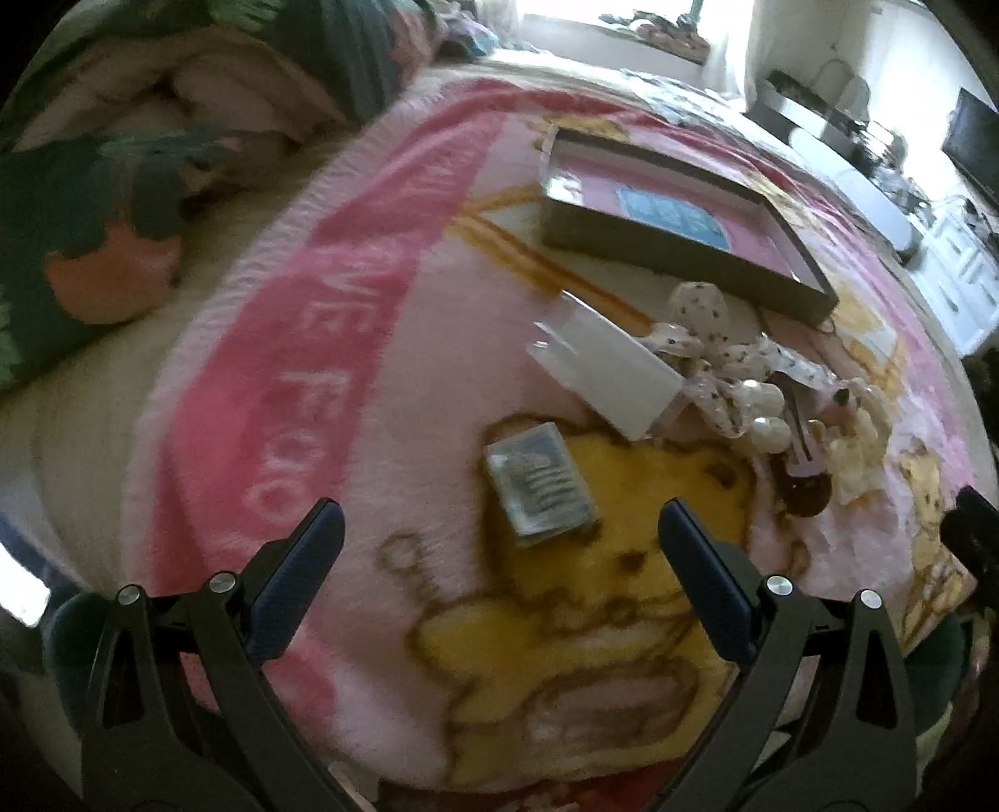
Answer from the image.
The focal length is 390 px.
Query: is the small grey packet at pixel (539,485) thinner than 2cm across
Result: No
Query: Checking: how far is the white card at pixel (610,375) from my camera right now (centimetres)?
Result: 18.5cm
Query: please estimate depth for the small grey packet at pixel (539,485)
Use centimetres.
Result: 14.9cm
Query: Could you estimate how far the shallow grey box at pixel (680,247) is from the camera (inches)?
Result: 10.1in
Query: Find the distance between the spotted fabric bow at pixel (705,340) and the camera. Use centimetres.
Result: 21.0cm
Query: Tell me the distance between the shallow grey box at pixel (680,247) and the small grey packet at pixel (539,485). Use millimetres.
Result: 222mm
